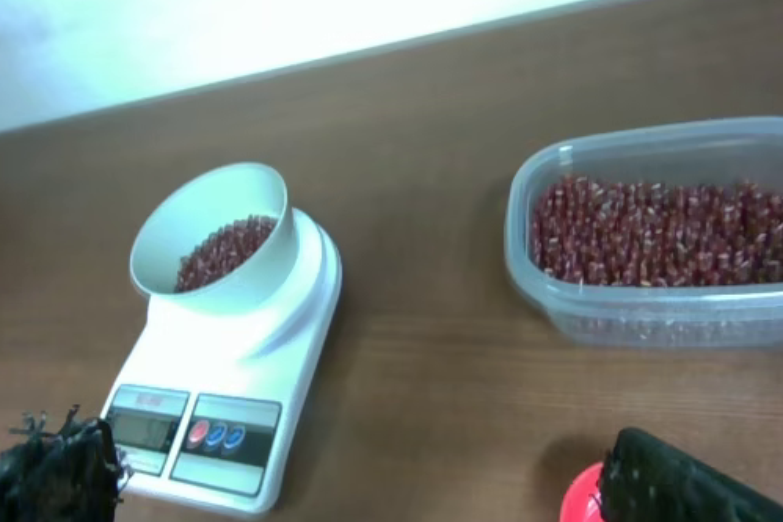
how far the tub at (686, 315) from gripper fingers
A) 42.2 centimetres
B) 92.6 centimetres
C) 19.2 centimetres
Answer: C)
left or right of the gripper, the scale at (207, 439)?
A) left
B) right
Answer: A)
How far does the hand have to reach forward to get level with the scale at (207, 439)?
A) 17.4 centimetres
B) 31.0 centimetres
Answer: A)
